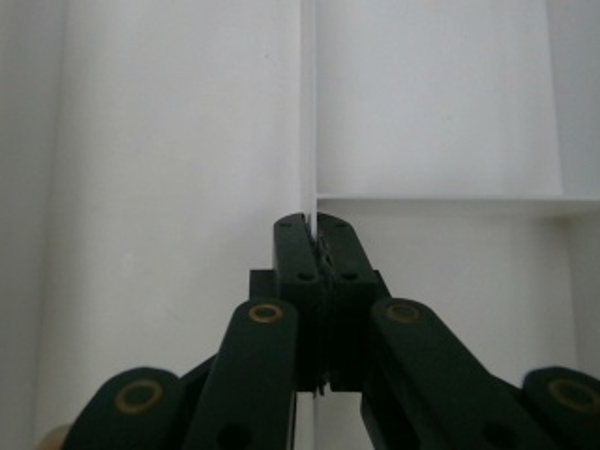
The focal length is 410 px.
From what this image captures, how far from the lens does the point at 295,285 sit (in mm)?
81

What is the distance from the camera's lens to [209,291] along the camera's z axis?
0.567ft

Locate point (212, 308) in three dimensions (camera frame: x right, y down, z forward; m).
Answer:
(-0.038, 0.036, 0.172)

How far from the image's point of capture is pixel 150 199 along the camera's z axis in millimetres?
177

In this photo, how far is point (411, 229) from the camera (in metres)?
0.177

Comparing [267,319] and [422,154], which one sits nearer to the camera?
[267,319]

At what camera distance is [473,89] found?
19.5 cm

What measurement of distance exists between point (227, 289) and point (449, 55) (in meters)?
0.148

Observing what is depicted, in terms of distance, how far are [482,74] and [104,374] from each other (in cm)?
21.7

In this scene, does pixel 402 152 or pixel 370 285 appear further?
pixel 402 152

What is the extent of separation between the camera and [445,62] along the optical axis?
7.64 inches

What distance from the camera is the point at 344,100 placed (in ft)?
0.606

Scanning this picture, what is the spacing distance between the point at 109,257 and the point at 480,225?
162mm

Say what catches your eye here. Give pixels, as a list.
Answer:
- tray [150,141]

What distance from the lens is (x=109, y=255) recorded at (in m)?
0.173

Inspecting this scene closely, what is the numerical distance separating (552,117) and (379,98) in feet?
0.267

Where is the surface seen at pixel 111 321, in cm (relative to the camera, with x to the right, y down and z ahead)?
(-8.1, 4.2, 16.9)

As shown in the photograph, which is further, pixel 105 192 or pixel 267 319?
pixel 105 192
